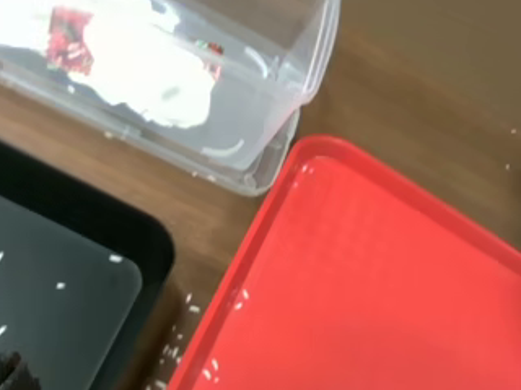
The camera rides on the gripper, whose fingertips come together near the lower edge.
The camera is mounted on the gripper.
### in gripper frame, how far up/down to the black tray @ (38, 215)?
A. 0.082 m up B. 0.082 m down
B

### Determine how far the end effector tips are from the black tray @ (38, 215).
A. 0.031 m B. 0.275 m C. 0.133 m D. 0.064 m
B

